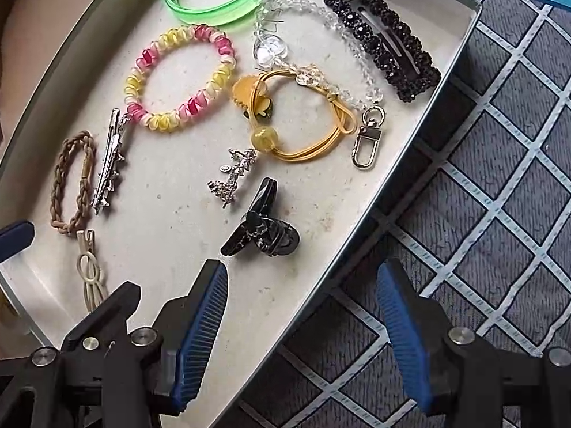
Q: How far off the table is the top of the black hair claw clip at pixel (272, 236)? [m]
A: 0.019 m
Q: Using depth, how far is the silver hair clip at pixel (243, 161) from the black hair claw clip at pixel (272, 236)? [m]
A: 0.043 m
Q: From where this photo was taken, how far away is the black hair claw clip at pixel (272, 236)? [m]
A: 0.163 m
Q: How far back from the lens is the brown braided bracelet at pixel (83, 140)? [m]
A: 0.198 m
